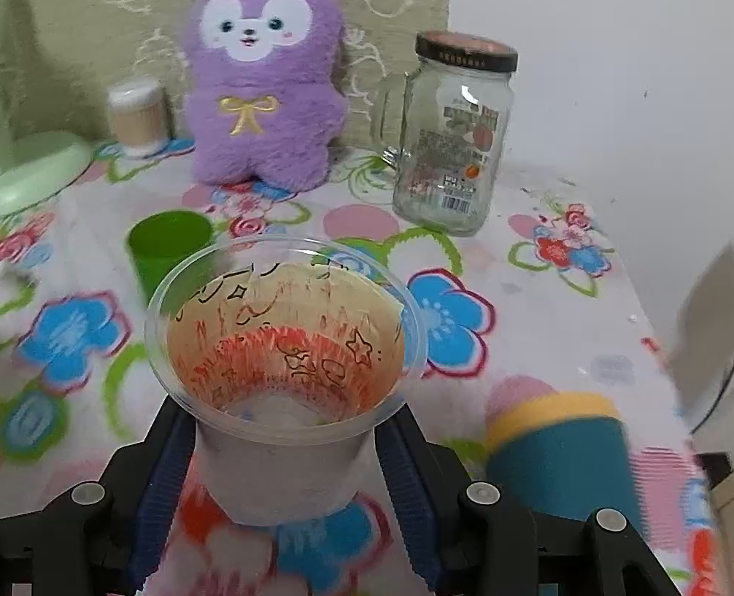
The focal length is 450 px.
* **the point at x=603, y=579 vs the point at x=49, y=473 closest:** The point at x=603, y=579.
* **depth reading for the translucent plastic cup at x=283, y=378:** 15.4 cm.
* **distance the point at x=612, y=149 to the translucent plastic cup at x=283, y=378:** 45.4 cm.
* **camera range to the point at x=576, y=382:** 24.6 cm.
* **deeper of the point at x=536, y=319 and the point at x=292, y=373:** The point at x=536, y=319.
* **nearer of the point at x=612, y=149 and the point at x=239, y=206:** The point at x=239, y=206.
